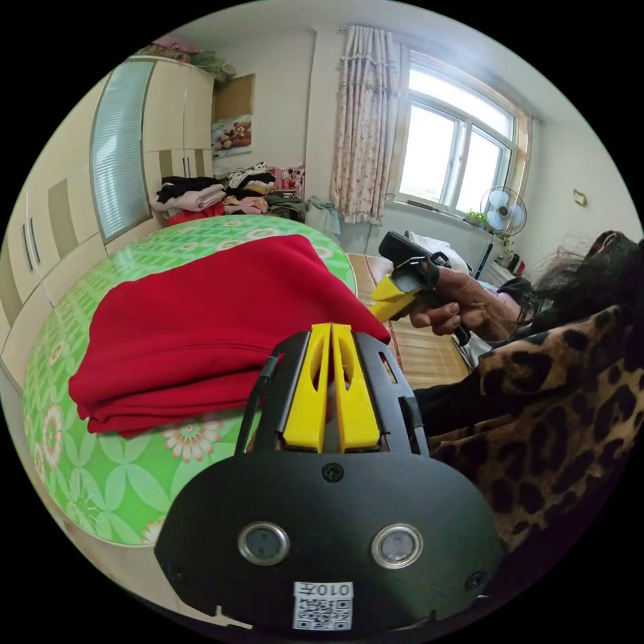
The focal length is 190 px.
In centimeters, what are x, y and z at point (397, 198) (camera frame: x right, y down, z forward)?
(107.8, -191.5, 225.2)

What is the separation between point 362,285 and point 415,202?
2.172 metres

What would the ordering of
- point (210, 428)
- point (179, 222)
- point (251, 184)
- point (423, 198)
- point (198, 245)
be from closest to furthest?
point (210, 428), point (198, 245), point (179, 222), point (251, 184), point (423, 198)

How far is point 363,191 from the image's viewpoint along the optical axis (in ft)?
6.259

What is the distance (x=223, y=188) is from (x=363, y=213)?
5.524 feet

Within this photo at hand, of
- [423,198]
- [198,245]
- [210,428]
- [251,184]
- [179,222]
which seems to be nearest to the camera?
[210,428]

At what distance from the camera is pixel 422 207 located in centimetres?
219.6

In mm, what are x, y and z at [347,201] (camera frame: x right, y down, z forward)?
(280, -1538, 1969)

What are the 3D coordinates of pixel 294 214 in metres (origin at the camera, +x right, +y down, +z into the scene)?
(-0.345, -1.320, 1.927)

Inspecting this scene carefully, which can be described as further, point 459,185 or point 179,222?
point 459,185

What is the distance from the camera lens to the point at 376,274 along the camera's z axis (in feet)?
4.227

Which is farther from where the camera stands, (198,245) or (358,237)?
(358,237)

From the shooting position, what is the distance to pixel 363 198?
6.494 ft

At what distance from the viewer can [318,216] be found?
2019 mm

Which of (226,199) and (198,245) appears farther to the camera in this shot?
(226,199)

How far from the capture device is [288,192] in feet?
6.939

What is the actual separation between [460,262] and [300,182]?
216.8cm

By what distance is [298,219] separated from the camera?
193.3 cm

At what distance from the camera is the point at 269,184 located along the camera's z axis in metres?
1.794

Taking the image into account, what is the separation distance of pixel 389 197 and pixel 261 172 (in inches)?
65.05

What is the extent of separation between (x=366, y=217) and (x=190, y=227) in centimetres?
208.9

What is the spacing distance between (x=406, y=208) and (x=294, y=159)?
1670 millimetres

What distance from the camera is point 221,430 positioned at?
183 mm
